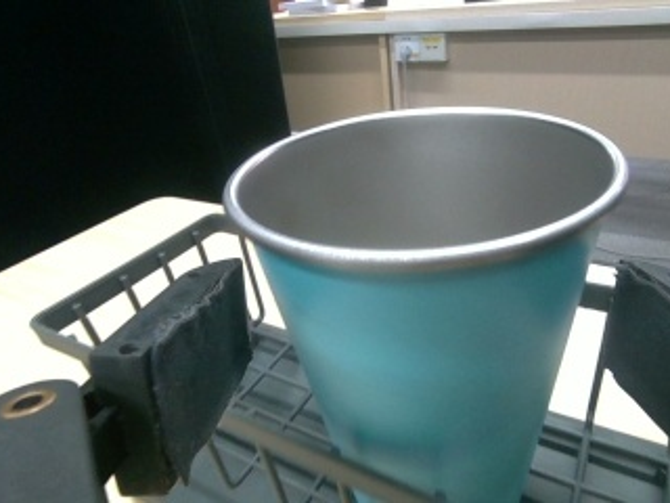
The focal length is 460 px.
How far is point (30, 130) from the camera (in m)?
0.936
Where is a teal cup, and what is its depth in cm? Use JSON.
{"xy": [417, 214], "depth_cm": 15.6}
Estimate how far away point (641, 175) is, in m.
2.069
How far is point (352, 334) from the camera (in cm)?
8.5
